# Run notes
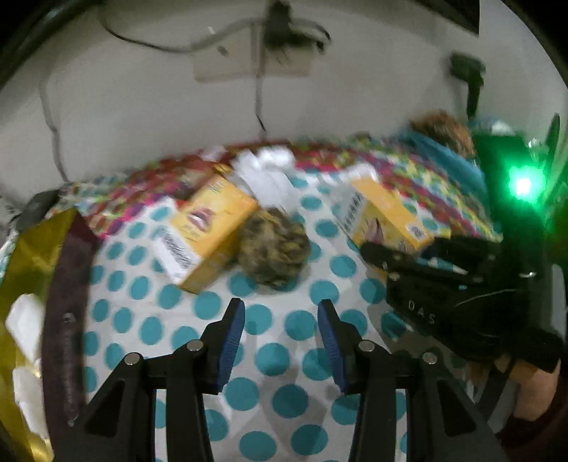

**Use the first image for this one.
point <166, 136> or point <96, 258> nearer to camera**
Going with point <96, 258>.

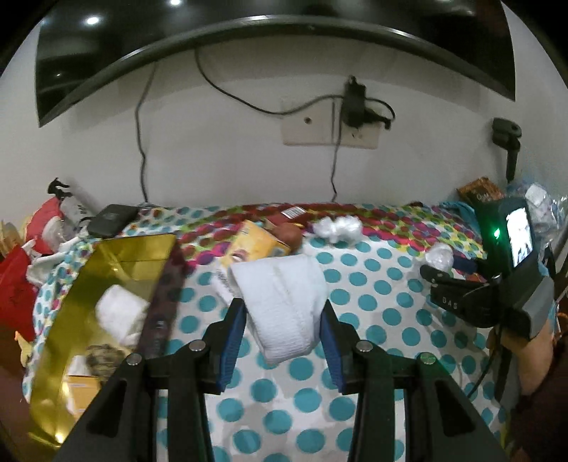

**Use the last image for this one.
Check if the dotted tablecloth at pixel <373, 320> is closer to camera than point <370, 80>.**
Yes

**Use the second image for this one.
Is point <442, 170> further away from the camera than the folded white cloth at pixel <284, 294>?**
Yes

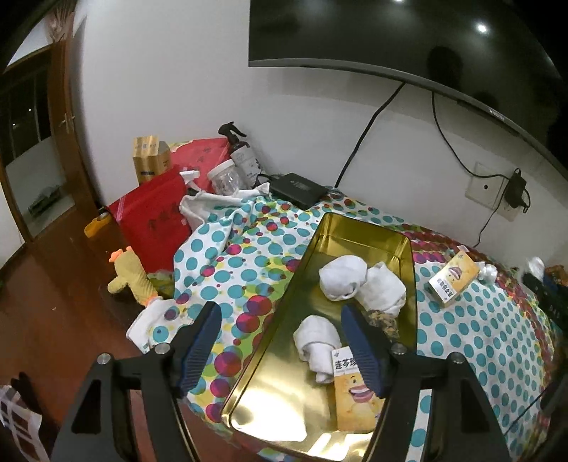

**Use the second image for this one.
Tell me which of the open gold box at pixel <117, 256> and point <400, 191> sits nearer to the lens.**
That's the open gold box at pixel <117, 256>.

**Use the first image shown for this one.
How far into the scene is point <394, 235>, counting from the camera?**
I'd say 15.1 cm.

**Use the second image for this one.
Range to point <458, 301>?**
It's about 14.4 cm away.

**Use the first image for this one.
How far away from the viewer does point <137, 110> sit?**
It's about 23.4 cm away.

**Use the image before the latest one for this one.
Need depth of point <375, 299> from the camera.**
Approximately 24.1 cm.

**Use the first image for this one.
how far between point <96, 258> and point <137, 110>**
About 23.0 cm apart.

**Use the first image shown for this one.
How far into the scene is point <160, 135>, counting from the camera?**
Roughly 28.2 cm from the viewpoint.

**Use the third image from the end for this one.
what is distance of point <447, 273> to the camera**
About 10.3 cm.

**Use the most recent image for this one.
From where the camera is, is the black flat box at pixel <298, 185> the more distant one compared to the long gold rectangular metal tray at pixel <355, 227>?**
Yes

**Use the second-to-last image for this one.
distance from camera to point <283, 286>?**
Point <283, 286> sits about 10.8 cm away.

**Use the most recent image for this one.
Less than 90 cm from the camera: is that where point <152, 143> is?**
Yes

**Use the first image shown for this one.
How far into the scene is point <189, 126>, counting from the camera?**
28.7 cm, roughly.

